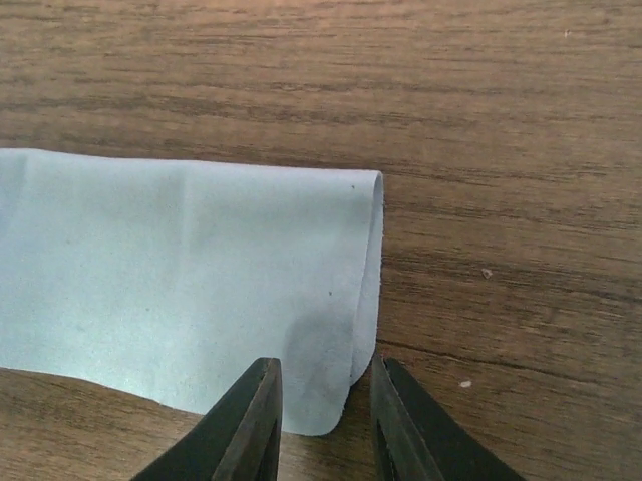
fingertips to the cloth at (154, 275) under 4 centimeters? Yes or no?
no
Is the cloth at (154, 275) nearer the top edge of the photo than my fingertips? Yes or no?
yes
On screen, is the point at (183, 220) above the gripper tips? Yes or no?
yes
